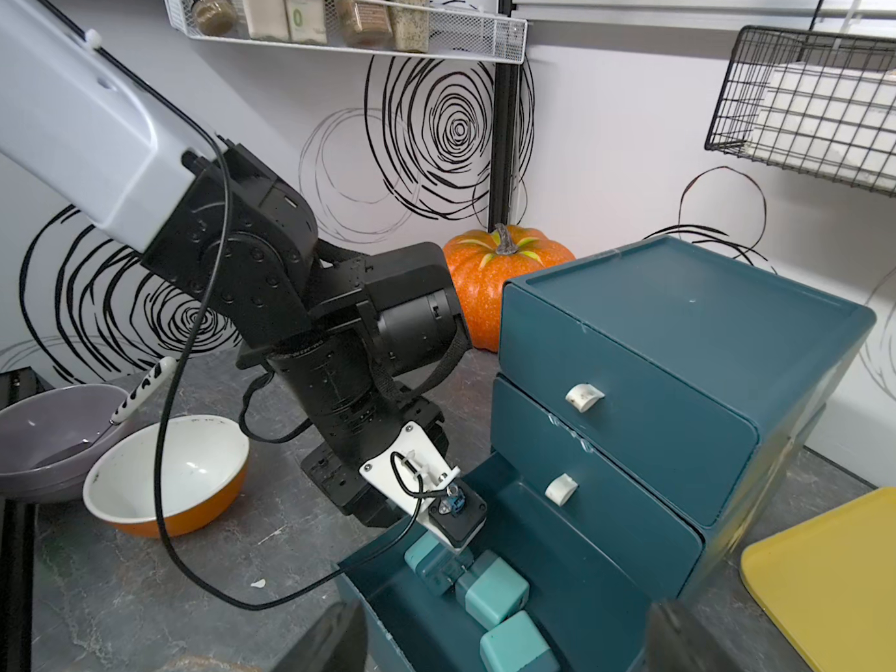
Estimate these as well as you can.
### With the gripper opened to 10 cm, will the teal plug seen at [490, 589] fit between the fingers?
yes

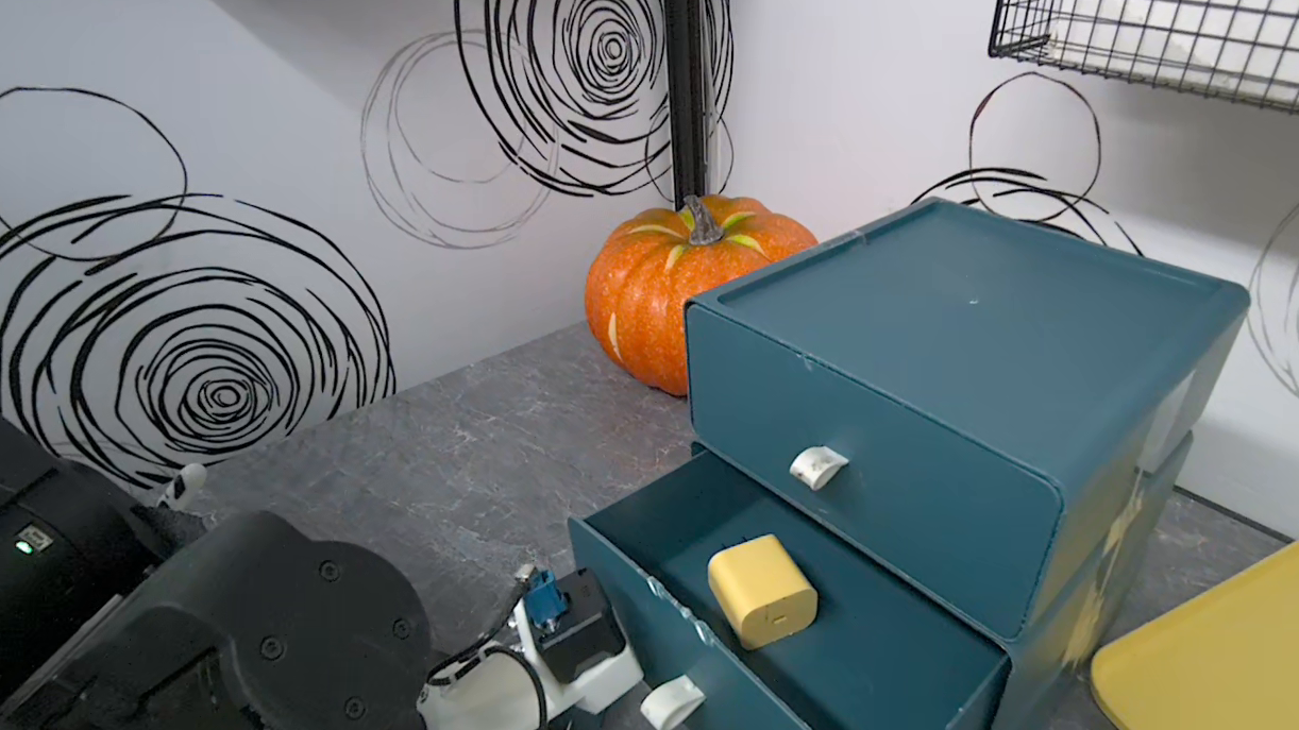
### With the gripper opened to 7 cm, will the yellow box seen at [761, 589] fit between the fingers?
yes

